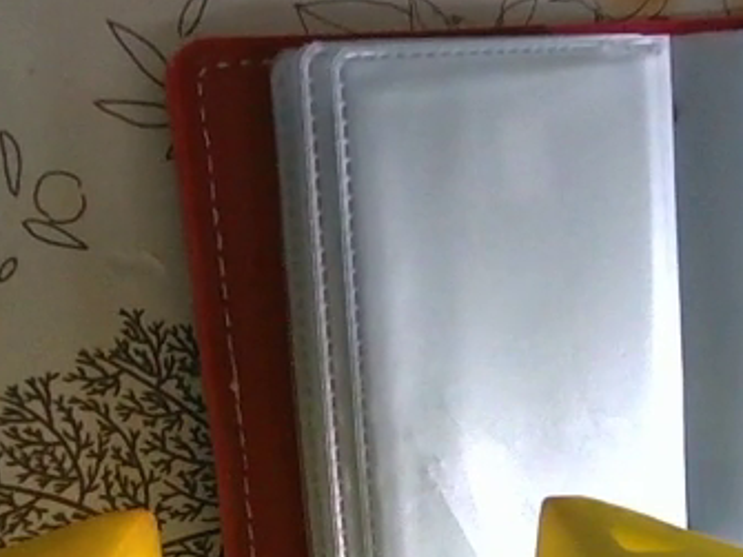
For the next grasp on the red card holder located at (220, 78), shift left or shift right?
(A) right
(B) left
B

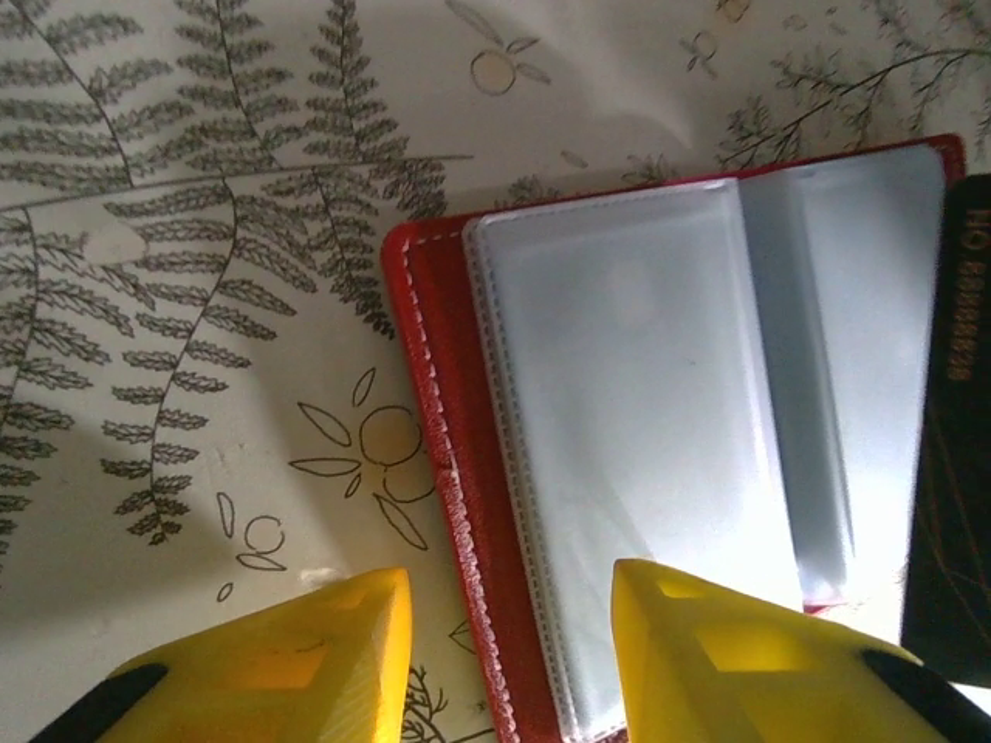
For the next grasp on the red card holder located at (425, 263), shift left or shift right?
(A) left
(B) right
A

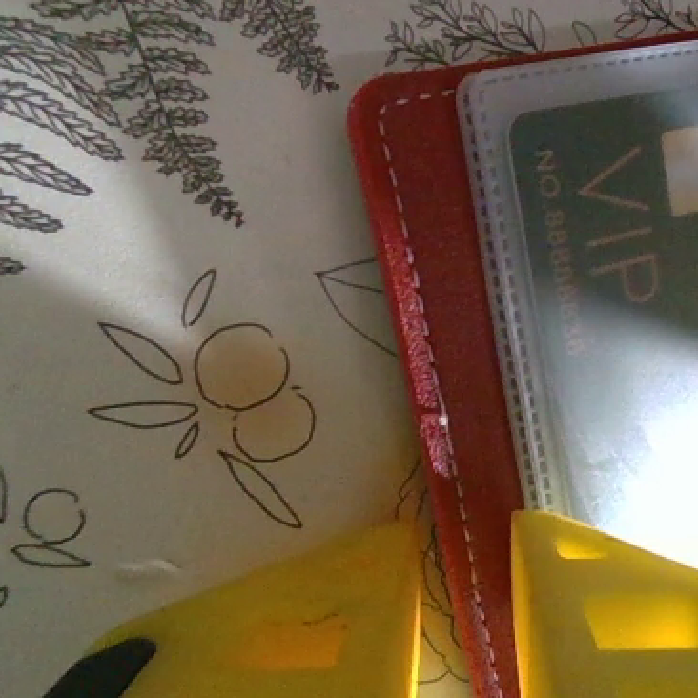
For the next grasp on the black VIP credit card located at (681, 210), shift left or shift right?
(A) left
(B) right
B

